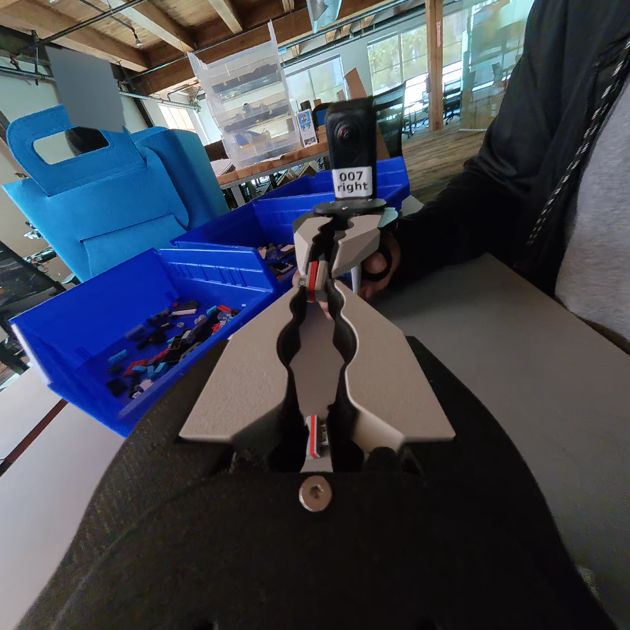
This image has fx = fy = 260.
The 3D distance between the spot at pixel (1,204) and the spot at pixel (584,354) comes to five hundred thirty-one centimetres.
Seen from the camera, the spot at pixel (186,2) lies at a depth of four hundred thirty-seven centimetres.
The depth of the spot at pixel (349,325) is ten centimetres.
The spot at pixel (186,2) and the spot at pixel (349,325) sit about seven hundred five centimetres from each other.
The distance separating the spot at pixel (525,431) and the spot at pixel (481,233) is roughly twenty-six centimetres.
Between the spot at pixel (584,354) and the spot at pixel (411,582), the one closer to the camera is the spot at pixel (411,582).
Between the spot at pixel (481,233) and the spot at pixel (1,204), the greater distance from the camera belongs to the spot at pixel (1,204).
From where the picture was taken, the spot at pixel (525,431) is about eighteen centimetres away.
